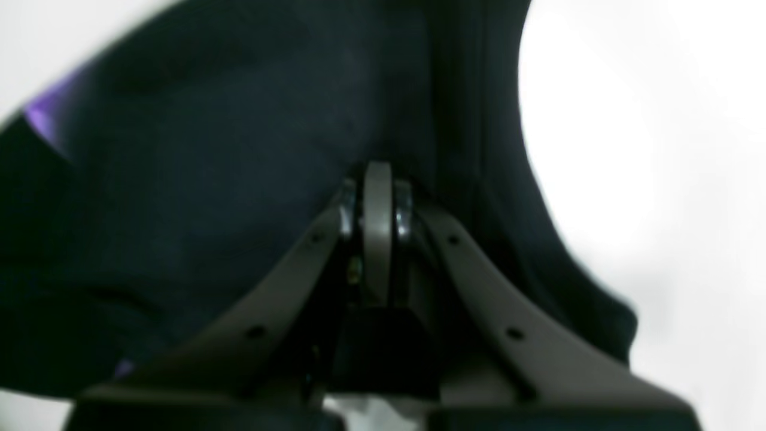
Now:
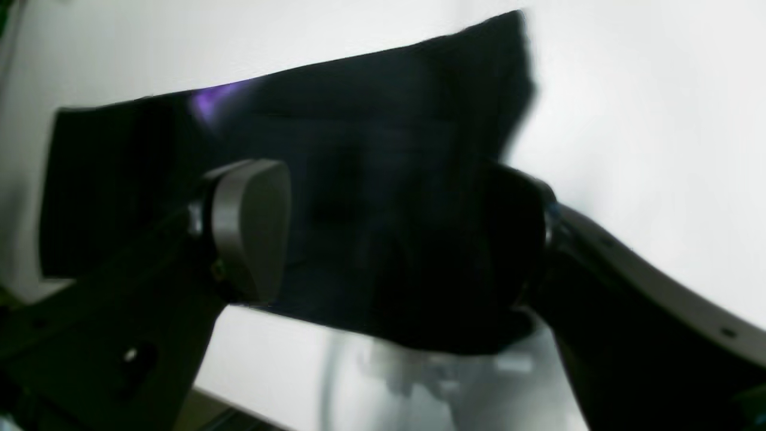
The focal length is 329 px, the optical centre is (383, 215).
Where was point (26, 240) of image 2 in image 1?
out of view
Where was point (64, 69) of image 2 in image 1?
out of view
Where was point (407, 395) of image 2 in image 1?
out of view
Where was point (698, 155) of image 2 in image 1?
[541, 33]
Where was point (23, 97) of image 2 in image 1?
out of view
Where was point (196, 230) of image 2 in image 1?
on the gripper
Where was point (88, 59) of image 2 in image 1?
out of view
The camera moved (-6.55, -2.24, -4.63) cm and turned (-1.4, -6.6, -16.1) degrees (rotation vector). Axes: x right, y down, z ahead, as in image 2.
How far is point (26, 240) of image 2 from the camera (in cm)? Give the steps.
In image 1: out of view, so can't triangulate
Estimated depth: about 43.2 cm
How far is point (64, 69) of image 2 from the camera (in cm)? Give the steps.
In image 1: out of view, so can't triangulate
Estimated depth: about 39.0 cm
